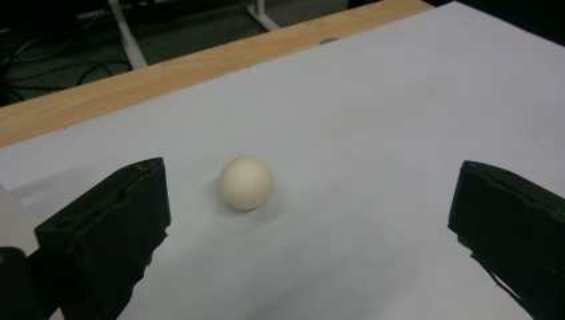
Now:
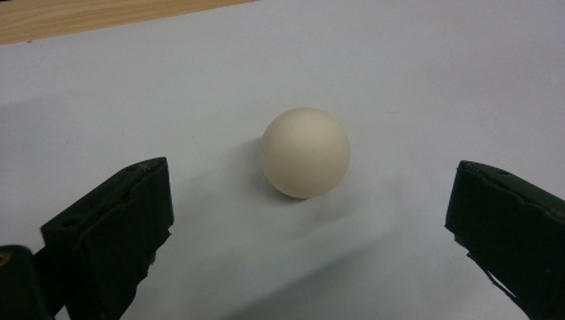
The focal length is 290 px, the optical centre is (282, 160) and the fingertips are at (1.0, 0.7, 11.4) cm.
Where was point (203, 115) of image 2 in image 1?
[182, 166]
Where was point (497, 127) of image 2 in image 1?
[382, 149]
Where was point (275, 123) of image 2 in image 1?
[225, 167]
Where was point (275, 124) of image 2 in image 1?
[226, 168]
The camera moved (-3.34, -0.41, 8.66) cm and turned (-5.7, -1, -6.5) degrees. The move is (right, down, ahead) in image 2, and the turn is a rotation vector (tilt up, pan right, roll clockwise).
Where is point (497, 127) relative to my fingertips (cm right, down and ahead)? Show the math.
Same point in image 1: (382, 149)
Lens distortion: small
Corrected for the turn = (382, 149) rotated by (5.7, 1, 6.5) degrees = (391, 132)
Parallax in x = 391 - 497 = -106 px
Pixels from centre = 391 - 282 = 109 px
Depth = (focal length * move right - pixels from centre * move ahead) / parallax = (290 * (-3.34) - 109 * 8.66) / (-106) = (-968.6 - 943.94) / (-106) = -1912.54 / (-106) = 18.0 cm
Right of the camera: about 13.5 cm
Down from the camera: about -2.1 cm
Offset = (right, down, depth) - fingertips = (13.5, -2.1, 18.0) - (1.0, 0.7, 11.4) = (12.5, -2.8, 6.6) cm
Between the fingers? no
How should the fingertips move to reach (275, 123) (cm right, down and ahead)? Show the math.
Same point in image 1: (225, 167)
Lens distortion: small
Corrected for the turn = (225, 167) rotated by (5.7, 1, 6.5) degrees = (231, 132)
Parallax in x = 231 - 275 = -44 px
Pixels from centre = 231 - 282 = -51 px
Depth = (focal length * move right - pixels from centre * move ahead) / parallax = (290 * (-3.34) - (-51) * 8.66) / (-44) = (-968.6 - (-441.66)) / (-44) = -526.94 / (-44) = 12.0 cm
Right of the camera = (x - centre x) * depth / focal length = (275 - 282) * 12.0 / 290 = -0.3 cm
Down from the camera = (y - centre y) * depth / focal length = (123 - 160) * 12.0 / 290 = -1.5 cm
Offset = (right, down, depth) - fingertips = (-0.3, -1.5, 12.0) - (1.0, 0.7, 11.4) = (-1.3, -2.2, 0.6) cm
Between the fingers? no
